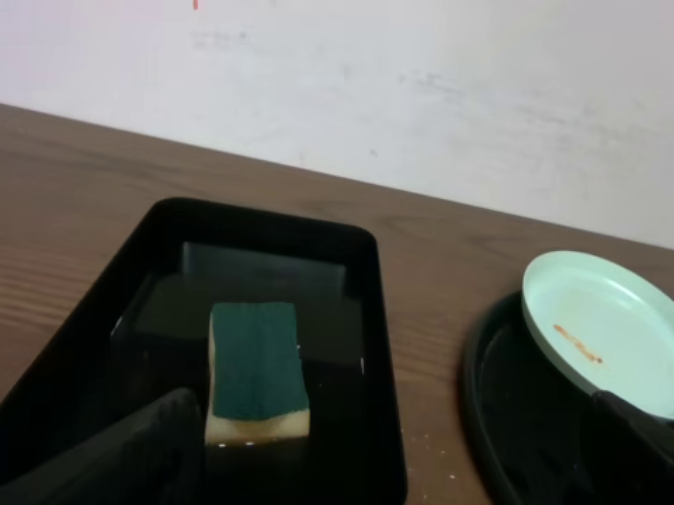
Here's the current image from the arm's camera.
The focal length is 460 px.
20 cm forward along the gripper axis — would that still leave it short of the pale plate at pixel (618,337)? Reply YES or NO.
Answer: YES
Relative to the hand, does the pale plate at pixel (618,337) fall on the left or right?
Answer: From what I can see, right.
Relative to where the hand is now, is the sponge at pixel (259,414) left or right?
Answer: That's left.
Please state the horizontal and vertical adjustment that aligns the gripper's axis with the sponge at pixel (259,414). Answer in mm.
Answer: To line the gripper up with the sponge at pixel (259,414) in its own frame, it should move 72 mm to the left and 115 mm down.
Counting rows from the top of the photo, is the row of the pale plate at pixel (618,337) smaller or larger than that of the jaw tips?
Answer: The row number is smaller for the pale plate at pixel (618,337).
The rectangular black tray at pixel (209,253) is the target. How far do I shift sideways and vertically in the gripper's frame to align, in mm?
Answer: Go 160 mm to the left and 103 mm down.
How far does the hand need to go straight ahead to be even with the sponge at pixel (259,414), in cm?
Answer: 11.2 cm or so.
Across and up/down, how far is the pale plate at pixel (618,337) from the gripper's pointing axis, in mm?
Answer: The alignment correction needed for the pale plate at pixel (618,337) in the gripper frame is 210 mm to the right and 183 mm down.
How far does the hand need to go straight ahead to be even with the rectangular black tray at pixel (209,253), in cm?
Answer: Something like 28.7 cm.
